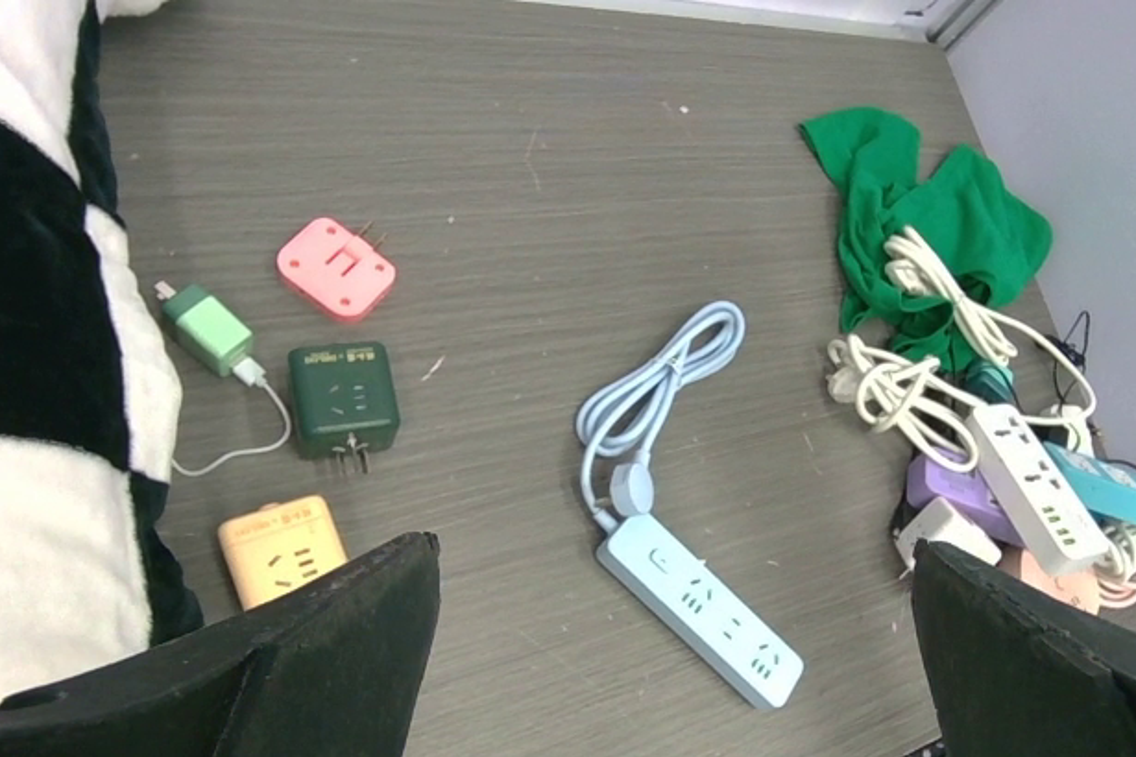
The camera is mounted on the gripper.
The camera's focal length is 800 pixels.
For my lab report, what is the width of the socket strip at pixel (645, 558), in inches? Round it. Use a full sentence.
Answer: The physical width of the socket strip at pixel (645, 558) comes out to 2 inches.
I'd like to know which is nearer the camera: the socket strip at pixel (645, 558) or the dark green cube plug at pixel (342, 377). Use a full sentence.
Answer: From the camera's viewpoint, the closer of the socket strip at pixel (645, 558) and the dark green cube plug at pixel (342, 377) is the dark green cube plug.
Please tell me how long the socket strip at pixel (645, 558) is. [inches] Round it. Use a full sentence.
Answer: The object referred to as the socket strip at pixel (645, 558) is roughly 7 inches long.
